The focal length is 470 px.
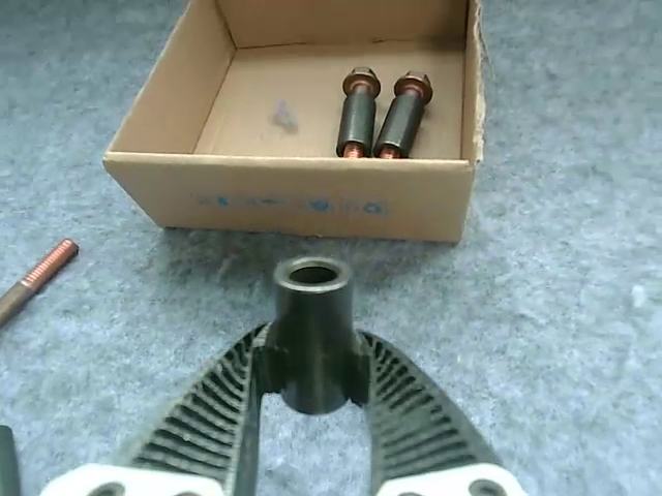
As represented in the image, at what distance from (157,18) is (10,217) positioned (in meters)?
0.186

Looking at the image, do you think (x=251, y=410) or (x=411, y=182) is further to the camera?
(x=411, y=182)

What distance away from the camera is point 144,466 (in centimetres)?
7.4

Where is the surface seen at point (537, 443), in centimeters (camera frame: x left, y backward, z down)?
(-6.8, -16.3, 6.8)

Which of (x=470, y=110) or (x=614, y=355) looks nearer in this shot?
(x=614, y=355)

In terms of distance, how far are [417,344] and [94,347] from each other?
14.4 centimetres

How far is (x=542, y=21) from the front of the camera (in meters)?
0.279

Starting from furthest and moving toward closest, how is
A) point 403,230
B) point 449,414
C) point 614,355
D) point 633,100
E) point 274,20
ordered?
point 274,20 → point 633,100 → point 403,230 → point 614,355 → point 449,414

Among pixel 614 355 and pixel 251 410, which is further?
pixel 614 355

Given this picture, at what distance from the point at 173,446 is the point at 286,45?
280 mm

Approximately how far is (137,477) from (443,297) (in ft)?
0.487

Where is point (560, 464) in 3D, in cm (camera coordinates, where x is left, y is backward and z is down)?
(-7.4, -15.9, 7.3)

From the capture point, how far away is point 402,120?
0.231m

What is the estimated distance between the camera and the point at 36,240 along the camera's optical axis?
0.253 meters

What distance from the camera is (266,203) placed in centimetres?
20.4

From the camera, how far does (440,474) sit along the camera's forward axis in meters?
0.074

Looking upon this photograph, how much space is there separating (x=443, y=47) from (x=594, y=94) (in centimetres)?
8.9

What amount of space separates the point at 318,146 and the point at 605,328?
6.34 inches

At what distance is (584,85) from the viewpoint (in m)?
0.247

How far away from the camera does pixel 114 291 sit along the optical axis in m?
0.227

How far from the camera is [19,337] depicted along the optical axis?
8.74 inches

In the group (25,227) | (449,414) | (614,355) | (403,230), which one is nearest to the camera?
(449,414)

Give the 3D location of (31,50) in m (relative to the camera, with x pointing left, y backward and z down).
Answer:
(0.241, -0.360, -0.154)
